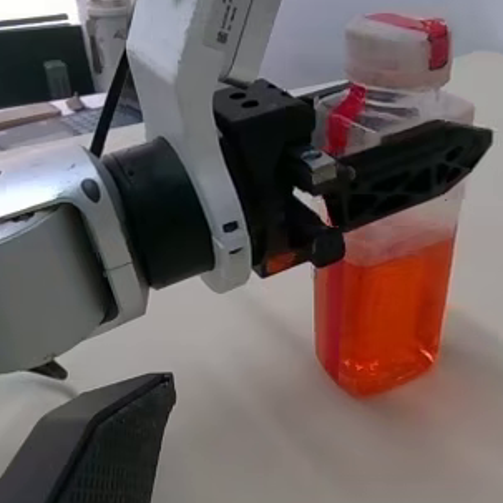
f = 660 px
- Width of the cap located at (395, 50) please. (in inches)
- 1.4 in
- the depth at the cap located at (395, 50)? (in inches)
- 8.6 in
